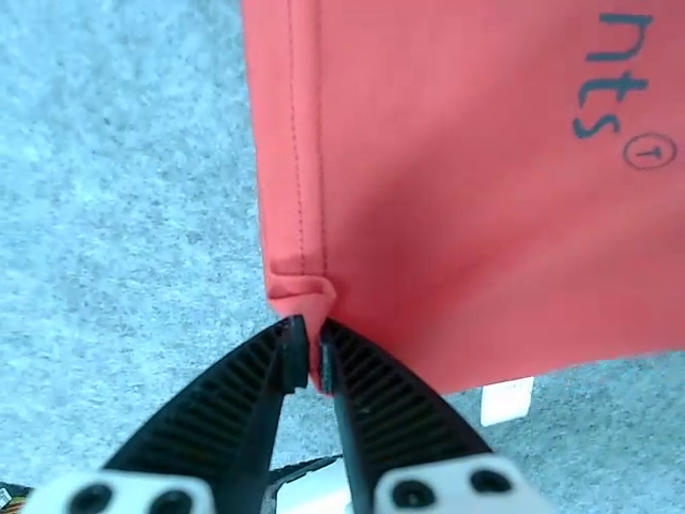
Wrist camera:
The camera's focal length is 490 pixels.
Q1. Not the pixel distance, the real one: how far is the point at column 420, row 304 from the point at column 502, row 471?
A1. 81 millimetres

Q2. The point at column 390, row 338: how much farther than the point at column 404, row 166?
A2. 28 millimetres

Q3. Guess how far the point at column 154, row 440 is from the lens.
A3. 85 millimetres

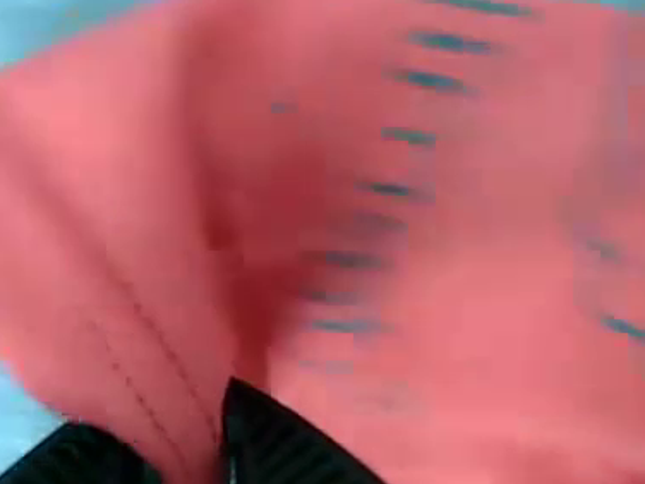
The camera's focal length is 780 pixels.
Q4. Not the pixel distance, the real one: how far is the point at column 409, row 174 from the point at column 362, row 477?
A4. 59 millimetres

Q5. Guess how far the point at column 362, row 477 is from the lens.
A5. 102 millimetres

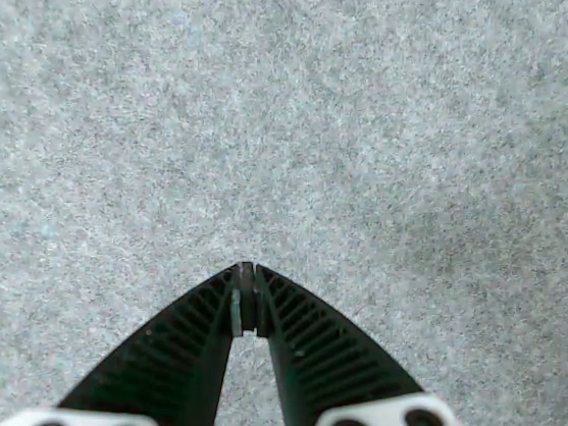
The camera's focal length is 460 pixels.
Q6. Not the pixel distance, the real one: how far is the point at column 17, row 164 from the point at column 524, row 411?
A6. 283 millimetres

Q7. Guess how far the point at column 200, row 246 is from the lens.
A7. 228 millimetres

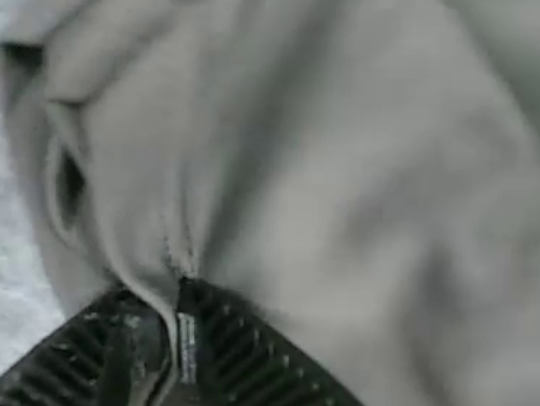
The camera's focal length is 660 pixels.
Q8. Not the pixel distance, the real one: how far is the point at column 48, row 291 from the point at column 336, row 101?
A8. 64 millimetres

Q9. Guess how far the point at column 336, row 101 is from the lens.
A9. 106 millimetres

